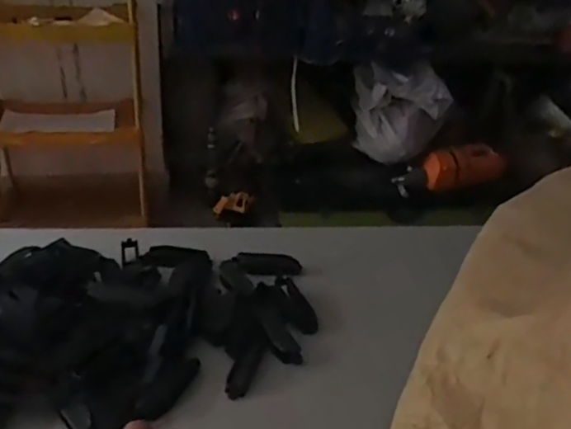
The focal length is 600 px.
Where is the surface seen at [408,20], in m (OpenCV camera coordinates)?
(0.345, -0.544, 1.673)

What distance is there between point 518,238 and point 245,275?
30.0 centimetres

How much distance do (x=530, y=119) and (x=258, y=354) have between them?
69.53 inches

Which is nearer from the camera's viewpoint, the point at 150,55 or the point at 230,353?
the point at 230,353

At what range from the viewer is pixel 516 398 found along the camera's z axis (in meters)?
0.435

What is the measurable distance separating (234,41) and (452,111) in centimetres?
83.2

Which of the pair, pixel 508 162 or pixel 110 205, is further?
pixel 508 162

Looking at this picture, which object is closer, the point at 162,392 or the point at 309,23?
the point at 162,392

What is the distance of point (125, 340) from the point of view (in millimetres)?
538

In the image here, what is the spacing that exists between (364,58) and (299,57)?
19.5 cm

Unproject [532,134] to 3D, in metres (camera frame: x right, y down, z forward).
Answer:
(0.841, -0.274, 2.035)

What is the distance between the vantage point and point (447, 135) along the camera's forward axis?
83.91 inches

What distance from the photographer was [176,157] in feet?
6.337

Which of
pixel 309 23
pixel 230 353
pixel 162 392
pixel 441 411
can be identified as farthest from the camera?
pixel 309 23

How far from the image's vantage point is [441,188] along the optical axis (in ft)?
6.106

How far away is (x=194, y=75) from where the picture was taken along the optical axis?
179.1 centimetres

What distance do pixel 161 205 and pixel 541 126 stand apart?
4.256ft

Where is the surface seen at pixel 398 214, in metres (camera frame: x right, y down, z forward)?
(0.345, 0.001, 1.832)

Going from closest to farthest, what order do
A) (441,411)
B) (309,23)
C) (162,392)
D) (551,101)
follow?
1. (441,411)
2. (162,392)
3. (309,23)
4. (551,101)

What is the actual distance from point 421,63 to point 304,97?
36.6cm

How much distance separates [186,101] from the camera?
183.9 centimetres

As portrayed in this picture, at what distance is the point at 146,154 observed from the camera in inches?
73.13

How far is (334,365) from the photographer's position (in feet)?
1.839
